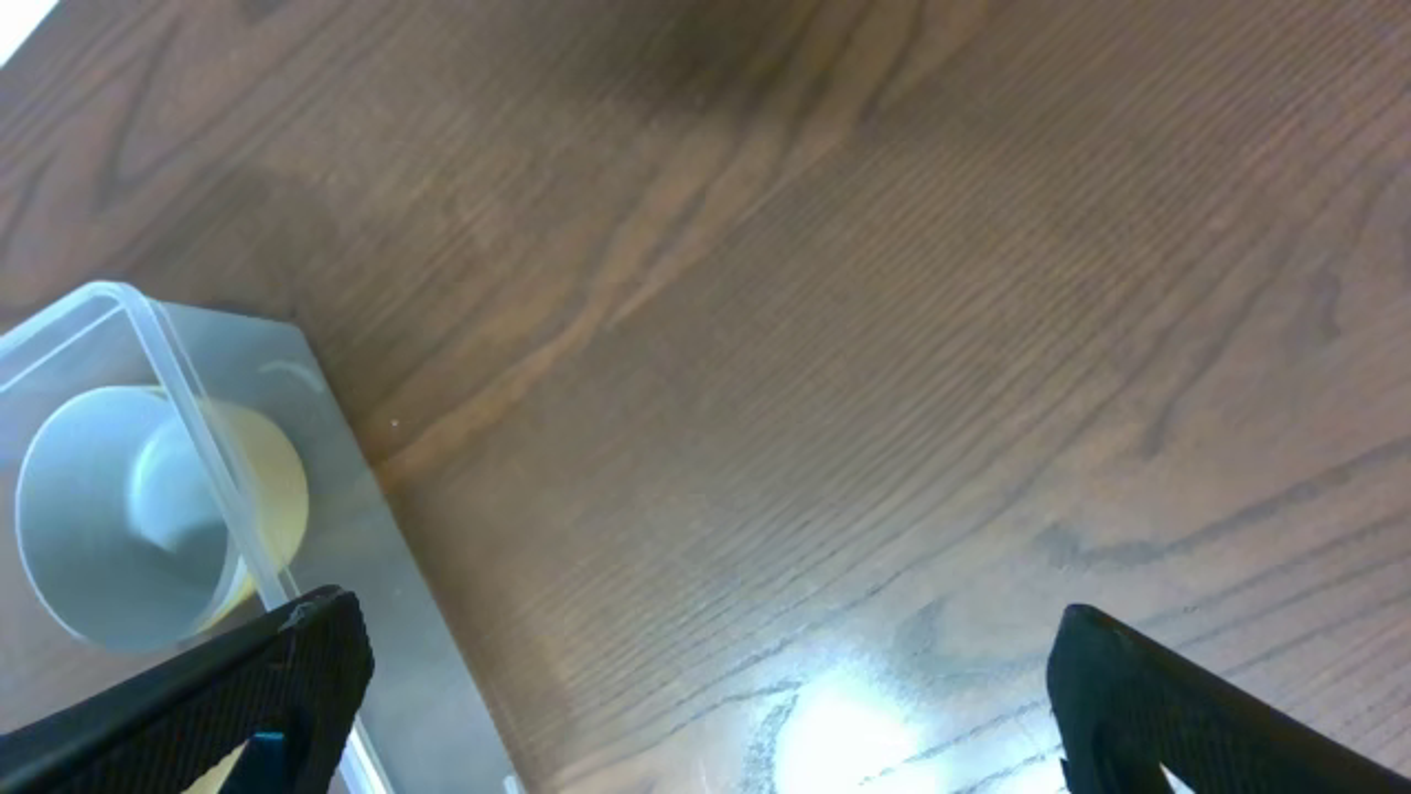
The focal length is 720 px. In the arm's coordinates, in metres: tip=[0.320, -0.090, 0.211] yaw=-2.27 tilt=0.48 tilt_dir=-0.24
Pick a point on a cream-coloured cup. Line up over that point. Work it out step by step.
Cream-coloured cup: at (135, 565)
Going straight down, the gripper lands at: (815, 472)
Offset right in the picture ≈ -0.332 m
Offset up in the picture ≈ -0.053 m
Picture right, in the arm's axes = (cos(yaw), sin(yaw)) = (cos(-2.27), sin(-2.27)) = (-0.644, -0.765)
Picture up, in the arm's axes = (-sin(yaw), cos(yaw)) = (0.765, -0.644)
Move = offset right · picture right + offset up · picture up = -0.332 · (-0.644, -0.765) + (-0.053) · (0.765, -0.644) = (0.173, 0.288) m
New position = tip + move = (0.320, -0.090) + (0.173, 0.288) = (0.493, 0.198) m
Length of the move = √(0.173² + 0.288²) = 0.336 m
Lined up before the move (within 0.02 m)? 0.336 ≥ 0.02, so no
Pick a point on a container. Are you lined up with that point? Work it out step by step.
Container: at (111, 338)
Going straight down, the gripper lands at: (815, 472)
Offset right in the picture ≈ -0.292 m
Offset up in the picture ≈ 0.057 m
Picture right, in the arm's axes = (cos(yaw), sin(yaw)) = (cos(-2.27), sin(-2.27)) = (-0.644, -0.765)
Picture up, in the arm's axes = (-sin(yaw), cos(yaw)) = (0.765, -0.644)
Move = offset right · picture right + offset up · picture up = -0.292 · (-0.644, -0.765) + 0.057 · (0.765, -0.644) = (0.232, 0.187) m
New position = tip + move = (0.320, -0.090) + (0.232, 0.187) = (0.552, 0.097) m
Length of the move = √(0.232² + 0.187²) = 0.298 m
Lined up (within 0.02 m)? 0.298 ≥ 0.02, so no
